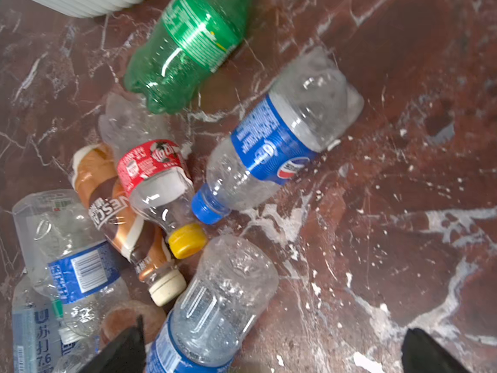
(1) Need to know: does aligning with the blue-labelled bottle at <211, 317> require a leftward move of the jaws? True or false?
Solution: true
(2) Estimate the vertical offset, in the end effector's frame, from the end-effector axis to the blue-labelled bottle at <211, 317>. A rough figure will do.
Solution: down 9 centimeters
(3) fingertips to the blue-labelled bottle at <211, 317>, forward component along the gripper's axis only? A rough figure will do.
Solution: 8 centimeters
